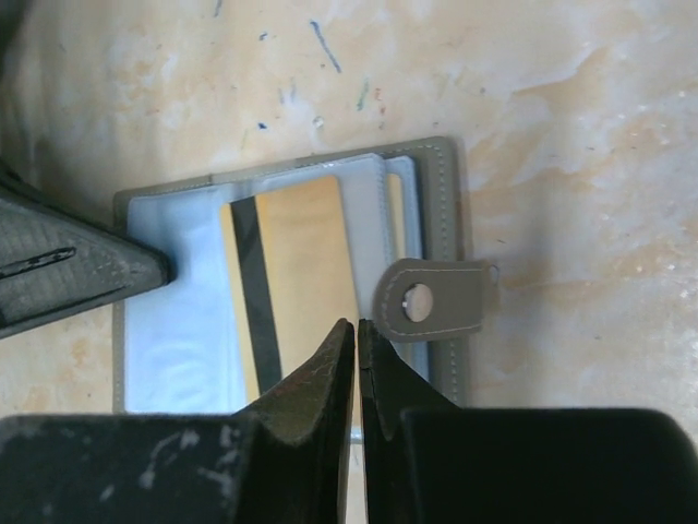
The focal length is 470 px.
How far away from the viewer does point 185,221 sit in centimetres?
20.5

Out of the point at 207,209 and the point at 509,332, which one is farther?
the point at 207,209

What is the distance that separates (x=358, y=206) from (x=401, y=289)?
0.050m

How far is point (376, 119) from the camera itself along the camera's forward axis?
0.548 ft

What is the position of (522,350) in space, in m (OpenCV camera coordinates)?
(0.055, 0.028, 0.147)

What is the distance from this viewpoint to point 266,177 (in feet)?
0.614

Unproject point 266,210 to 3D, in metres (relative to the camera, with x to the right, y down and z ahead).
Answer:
(-0.031, -0.020, 0.183)

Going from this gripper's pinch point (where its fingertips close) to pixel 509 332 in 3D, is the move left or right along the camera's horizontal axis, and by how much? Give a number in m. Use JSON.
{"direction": "right", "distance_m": 0.049}

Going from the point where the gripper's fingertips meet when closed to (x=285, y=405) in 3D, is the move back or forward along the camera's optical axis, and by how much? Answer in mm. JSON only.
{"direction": "back", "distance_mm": 69}

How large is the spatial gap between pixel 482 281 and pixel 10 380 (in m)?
0.266

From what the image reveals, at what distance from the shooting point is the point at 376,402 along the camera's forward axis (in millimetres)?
82

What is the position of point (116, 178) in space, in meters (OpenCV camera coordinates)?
(-0.110, -0.039, 0.227)

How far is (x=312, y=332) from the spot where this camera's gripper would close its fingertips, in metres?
0.031

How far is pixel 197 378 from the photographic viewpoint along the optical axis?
0.203 m

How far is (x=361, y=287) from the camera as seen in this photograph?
16.7 cm

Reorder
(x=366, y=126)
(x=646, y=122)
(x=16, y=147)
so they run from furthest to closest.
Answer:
(x=16, y=147), (x=366, y=126), (x=646, y=122)

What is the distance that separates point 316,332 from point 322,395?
89 mm

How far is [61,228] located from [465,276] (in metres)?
0.155

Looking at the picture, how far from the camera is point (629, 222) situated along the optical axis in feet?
0.435

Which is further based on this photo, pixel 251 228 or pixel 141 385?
pixel 141 385

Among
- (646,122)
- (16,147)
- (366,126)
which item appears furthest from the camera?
(16,147)

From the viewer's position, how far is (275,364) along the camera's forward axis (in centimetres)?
18.2

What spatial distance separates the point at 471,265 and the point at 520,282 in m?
0.018

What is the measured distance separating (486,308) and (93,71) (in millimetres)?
215

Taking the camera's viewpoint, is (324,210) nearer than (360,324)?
No

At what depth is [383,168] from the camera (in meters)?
0.163

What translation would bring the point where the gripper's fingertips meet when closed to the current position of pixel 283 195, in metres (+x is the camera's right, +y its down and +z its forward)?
(-0.027, -0.046, 0.030)
